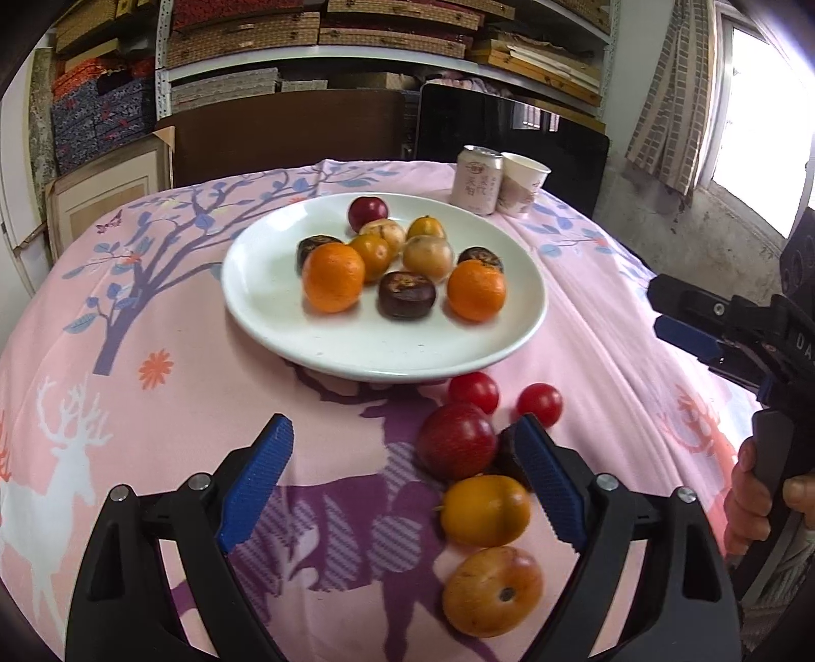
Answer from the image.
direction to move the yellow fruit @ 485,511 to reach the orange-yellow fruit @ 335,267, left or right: left
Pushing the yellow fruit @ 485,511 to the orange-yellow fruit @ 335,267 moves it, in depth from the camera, farther
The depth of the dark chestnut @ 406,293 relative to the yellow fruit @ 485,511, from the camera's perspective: farther.
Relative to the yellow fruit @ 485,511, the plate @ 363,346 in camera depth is farther.
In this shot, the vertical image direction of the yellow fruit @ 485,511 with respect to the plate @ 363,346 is down.
